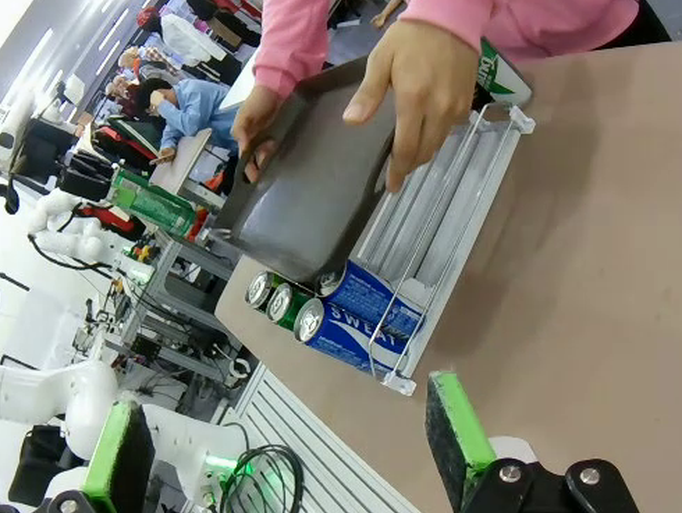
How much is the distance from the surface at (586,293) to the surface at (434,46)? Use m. 0.269 meters.
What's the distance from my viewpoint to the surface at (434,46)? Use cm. 40.2 centimeters.
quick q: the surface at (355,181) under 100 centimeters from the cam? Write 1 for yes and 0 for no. 1
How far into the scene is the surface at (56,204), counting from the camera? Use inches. 86.5 inches.
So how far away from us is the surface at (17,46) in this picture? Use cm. 355.4 centimeters.
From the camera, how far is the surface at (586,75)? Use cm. 56.9 centimeters.
